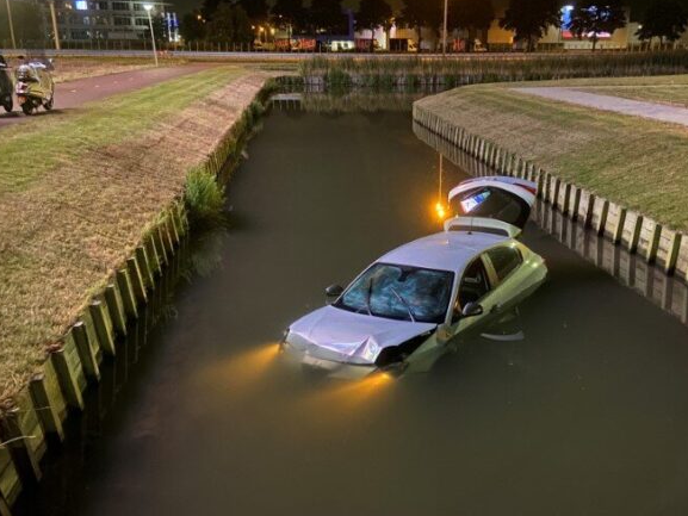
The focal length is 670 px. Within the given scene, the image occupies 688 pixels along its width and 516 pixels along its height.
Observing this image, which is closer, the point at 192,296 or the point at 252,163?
the point at 192,296

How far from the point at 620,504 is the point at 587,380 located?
9.20 feet

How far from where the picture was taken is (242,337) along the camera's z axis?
11.1 m

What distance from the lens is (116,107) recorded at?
89.3ft

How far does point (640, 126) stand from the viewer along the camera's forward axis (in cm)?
2148

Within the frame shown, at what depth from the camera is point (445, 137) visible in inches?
1352

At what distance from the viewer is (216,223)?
61.9 ft

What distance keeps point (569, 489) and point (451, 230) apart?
683 centimetres

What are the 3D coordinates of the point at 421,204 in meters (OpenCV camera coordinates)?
(2.44, -1.67, 20.93)

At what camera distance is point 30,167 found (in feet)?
51.9

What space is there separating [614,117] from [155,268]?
17.6m

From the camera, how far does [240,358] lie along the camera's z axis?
10.3 m

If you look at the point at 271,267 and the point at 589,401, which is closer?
the point at 589,401

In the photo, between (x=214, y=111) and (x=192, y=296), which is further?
(x=214, y=111)

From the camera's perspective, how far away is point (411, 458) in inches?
298

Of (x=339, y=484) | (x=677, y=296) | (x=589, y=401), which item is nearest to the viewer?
(x=339, y=484)

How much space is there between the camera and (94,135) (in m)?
20.6

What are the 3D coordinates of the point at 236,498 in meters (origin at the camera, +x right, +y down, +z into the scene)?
(-1.13, 2.55, 7.08)

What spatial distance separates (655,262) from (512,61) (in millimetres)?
47804

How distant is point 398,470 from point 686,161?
13477 mm

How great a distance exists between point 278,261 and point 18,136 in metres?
8.94

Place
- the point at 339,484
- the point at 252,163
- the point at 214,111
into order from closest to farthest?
the point at 339,484
the point at 252,163
the point at 214,111

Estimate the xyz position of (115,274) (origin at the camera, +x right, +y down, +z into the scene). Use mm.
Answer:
(-3925, 298, 11812)
